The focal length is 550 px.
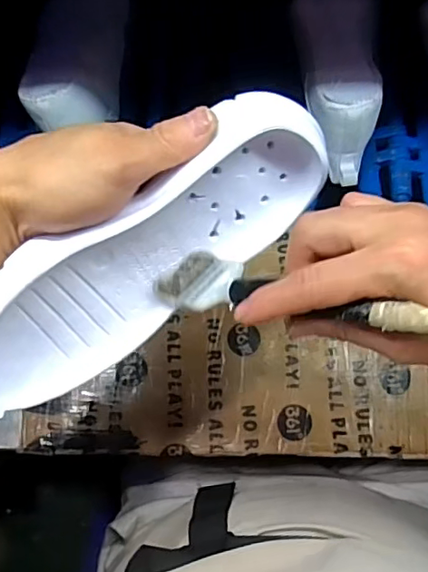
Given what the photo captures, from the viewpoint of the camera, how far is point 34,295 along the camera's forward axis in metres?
0.31

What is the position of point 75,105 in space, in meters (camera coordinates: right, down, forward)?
(-0.139, -0.179, 0.573)

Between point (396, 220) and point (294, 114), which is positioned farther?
point (294, 114)

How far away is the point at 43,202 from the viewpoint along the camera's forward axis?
27.8 cm

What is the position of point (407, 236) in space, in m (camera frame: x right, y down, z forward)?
(0.087, -0.022, 0.251)

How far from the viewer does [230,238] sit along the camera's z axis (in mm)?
347

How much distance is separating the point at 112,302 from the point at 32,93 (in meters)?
0.32

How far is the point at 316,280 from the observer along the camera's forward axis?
265 mm

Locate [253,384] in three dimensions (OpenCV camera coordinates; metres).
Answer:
(0.038, 0.096, 0.528)

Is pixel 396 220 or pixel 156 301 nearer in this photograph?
pixel 396 220

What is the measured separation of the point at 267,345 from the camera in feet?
1.77

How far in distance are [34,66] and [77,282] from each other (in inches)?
14.58

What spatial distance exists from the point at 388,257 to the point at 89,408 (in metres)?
0.36

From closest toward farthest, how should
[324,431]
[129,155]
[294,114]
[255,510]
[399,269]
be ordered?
1. [399,269]
2. [129,155]
3. [294,114]
4. [255,510]
5. [324,431]

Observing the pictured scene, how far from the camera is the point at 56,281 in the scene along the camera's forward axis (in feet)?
1.02

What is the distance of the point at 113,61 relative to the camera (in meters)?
0.65

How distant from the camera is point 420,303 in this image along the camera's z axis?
250mm

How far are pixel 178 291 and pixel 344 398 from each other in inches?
10.19

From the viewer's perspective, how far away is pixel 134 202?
12.06 inches

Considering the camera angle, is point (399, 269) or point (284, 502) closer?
point (399, 269)

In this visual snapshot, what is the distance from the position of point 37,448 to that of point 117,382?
98 millimetres

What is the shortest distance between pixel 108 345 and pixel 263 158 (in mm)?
146

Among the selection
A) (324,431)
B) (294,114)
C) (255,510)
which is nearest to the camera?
(294,114)
